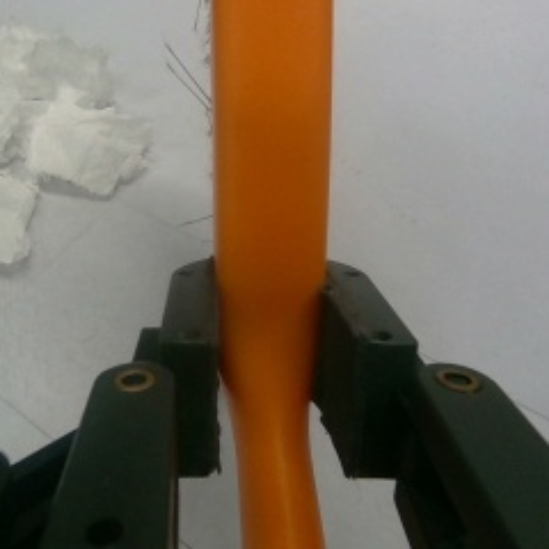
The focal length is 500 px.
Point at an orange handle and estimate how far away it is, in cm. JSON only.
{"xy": [271, 33], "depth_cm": 8.4}
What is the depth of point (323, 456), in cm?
15.2
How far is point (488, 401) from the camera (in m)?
0.067
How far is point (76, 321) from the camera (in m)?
0.182
